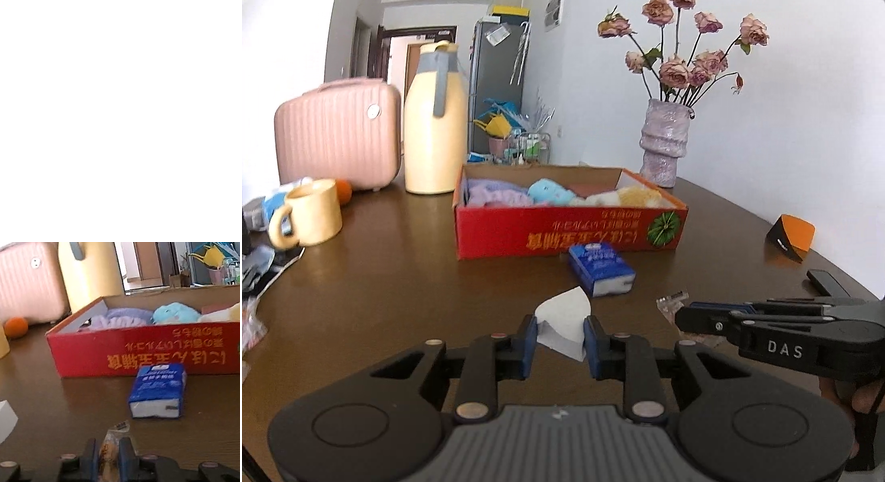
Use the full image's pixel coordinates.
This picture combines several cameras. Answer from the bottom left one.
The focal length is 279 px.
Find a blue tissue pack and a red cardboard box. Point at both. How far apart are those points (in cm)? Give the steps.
Blue tissue pack: at (157, 395), depth: about 27.7 cm
Red cardboard box: at (144, 353), depth: about 34.9 cm
Gap in the image plane: about 5.0 cm
Depth gap = 34.9 - 27.7 = 7.2 cm
Distance = sqrt(gap in the image plane^2 + depth gap^2) = sqrt(5.0^2 + 7.2^2) = 8.8 cm
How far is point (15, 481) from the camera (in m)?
0.09
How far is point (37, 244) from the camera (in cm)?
64.3
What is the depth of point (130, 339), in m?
0.35
